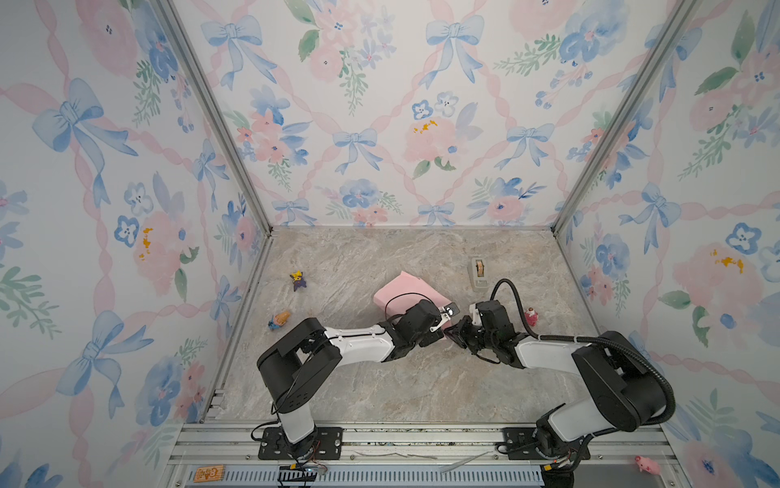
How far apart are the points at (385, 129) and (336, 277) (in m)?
0.528
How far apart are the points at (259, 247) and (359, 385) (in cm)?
71.8
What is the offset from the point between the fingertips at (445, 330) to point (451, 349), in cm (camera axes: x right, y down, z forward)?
1.7, 5.4, -1.1
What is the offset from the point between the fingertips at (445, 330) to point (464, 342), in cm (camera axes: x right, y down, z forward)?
3.7, 1.0, -9.3
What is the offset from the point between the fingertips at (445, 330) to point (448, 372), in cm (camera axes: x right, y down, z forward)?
0.0, 10.6, -5.7
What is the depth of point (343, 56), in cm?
82.1
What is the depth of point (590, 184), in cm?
108.6
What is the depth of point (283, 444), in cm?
69.7
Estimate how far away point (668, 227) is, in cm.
77.1
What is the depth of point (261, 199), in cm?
117.3
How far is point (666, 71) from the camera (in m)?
0.793
